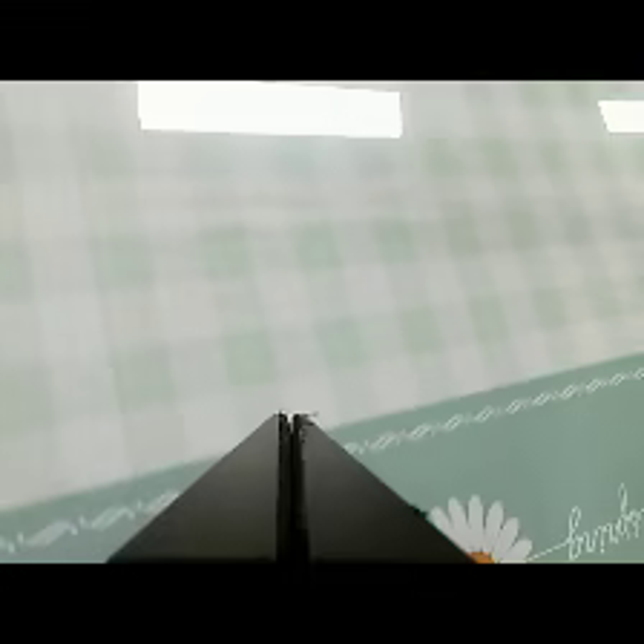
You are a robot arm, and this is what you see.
> Of the two, the point at column 455, row 274 and the point at column 182, row 311, which is closest to the camera?
1. the point at column 455, row 274
2. the point at column 182, row 311
2
> depth of the point at column 498, row 240
1. 65.2 centimeters
2. 120.2 centimeters
1
> Who's closer to the camera, the point at column 208, row 168 or the point at column 553, row 424?
1. the point at column 208, row 168
2. the point at column 553, row 424
1
> Is the separation between the point at column 625, row 507 and the camera under 100 centimeters?
1. Yes
2. No
1
> What depth would a depth sensor at the camera report for the point at column 375, row 403?
1. 112.7 centimeters
2. 53.4 centimeters
2
